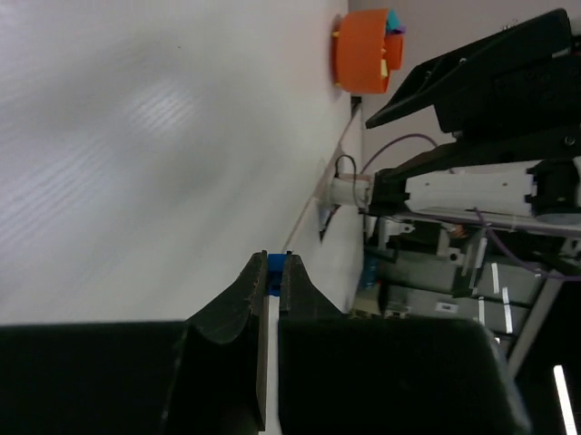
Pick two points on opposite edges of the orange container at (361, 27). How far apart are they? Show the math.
Actual span ~ 8.1 cm
Edge pixels: (336, 50), (381, 50)
Span in the image = 381 - 336 = 45 px
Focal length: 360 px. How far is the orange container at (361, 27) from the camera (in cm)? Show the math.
Distance = focal length * actual span / span in the image = 360 * 8.1 / 45 = 64.8 cm
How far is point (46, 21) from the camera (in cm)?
18.1
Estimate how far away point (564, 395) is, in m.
3.840
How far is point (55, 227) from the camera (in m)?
0.199
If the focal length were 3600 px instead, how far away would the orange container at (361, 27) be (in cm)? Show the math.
Distance = focal length * actual span / span in the image = 3600 * 8.1 / 45 = 648.0 cm
